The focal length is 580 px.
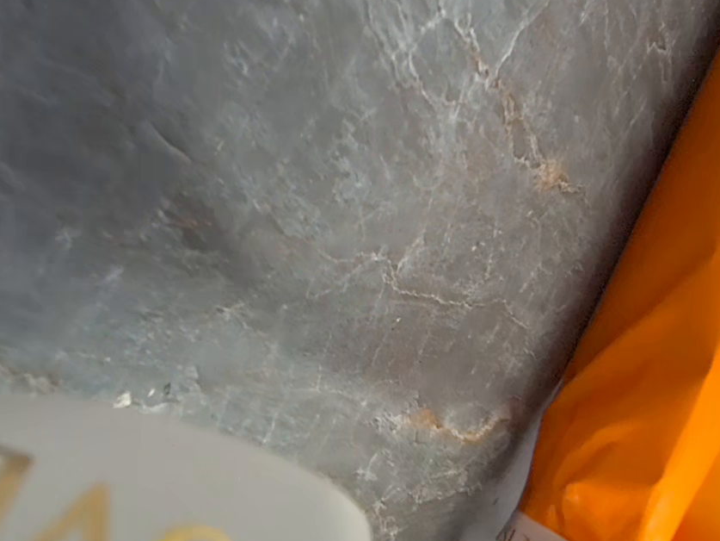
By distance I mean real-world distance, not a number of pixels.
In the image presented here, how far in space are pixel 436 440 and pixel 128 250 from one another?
0.166m

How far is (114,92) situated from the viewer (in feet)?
0.326

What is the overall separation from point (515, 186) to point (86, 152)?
15.4 cm

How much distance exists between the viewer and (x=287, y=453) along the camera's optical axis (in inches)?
6.79

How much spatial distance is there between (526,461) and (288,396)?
0.703 ft

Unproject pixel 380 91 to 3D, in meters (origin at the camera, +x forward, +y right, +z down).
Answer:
(0.147, 0.005, -0.042)

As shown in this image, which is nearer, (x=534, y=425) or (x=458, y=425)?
(x=458, y=425)

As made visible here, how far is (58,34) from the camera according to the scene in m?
0.090

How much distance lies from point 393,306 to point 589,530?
0.556 ft

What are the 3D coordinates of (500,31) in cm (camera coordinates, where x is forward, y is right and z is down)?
(17.3, 4.0, -6.5)

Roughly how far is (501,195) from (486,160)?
0.063 ft

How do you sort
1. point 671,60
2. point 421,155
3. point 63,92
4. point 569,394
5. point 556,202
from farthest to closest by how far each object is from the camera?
point 569,394 → point 671,60 → point 556,202 → point 421,155 → point 63,92

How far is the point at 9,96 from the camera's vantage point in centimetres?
8.8

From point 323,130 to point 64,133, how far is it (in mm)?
60

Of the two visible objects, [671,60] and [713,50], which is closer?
[671,60]

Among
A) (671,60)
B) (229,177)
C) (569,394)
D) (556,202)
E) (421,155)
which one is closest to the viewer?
(229,177)

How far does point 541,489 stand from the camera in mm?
298

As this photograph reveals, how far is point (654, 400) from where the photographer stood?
275 millimetres

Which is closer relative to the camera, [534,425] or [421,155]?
[421,155]

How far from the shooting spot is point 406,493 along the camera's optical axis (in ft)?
0.785

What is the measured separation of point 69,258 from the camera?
10.4cm

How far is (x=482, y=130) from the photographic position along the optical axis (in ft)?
0.607

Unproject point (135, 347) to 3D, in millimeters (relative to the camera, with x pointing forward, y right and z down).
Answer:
(121, -48, 15)
